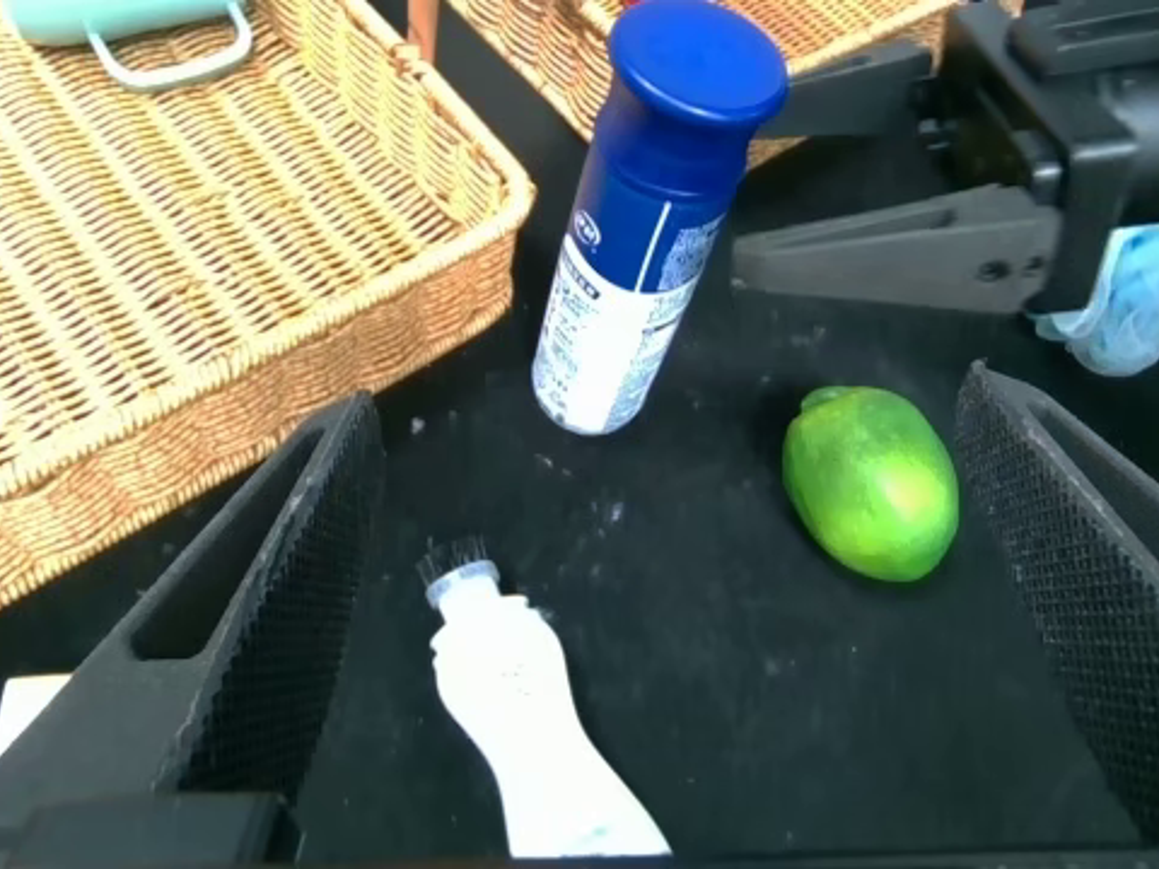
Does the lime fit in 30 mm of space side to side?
No.
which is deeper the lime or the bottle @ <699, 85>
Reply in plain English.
The lime is farther.
